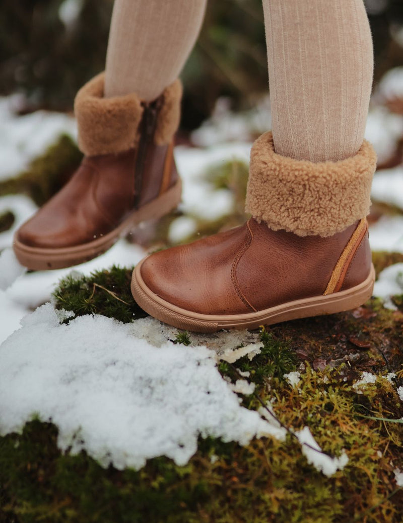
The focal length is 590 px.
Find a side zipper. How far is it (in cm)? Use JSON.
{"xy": [145, 143], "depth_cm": 57.2}
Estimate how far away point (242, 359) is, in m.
0.425
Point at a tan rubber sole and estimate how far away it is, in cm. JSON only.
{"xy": [252, 317], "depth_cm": 45.1}
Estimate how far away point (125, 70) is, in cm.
53.2
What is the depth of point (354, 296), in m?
0.465
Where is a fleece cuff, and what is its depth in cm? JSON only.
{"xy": [309, 190], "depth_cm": 40.4}
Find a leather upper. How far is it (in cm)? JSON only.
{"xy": [251, 269], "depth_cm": 44.6}
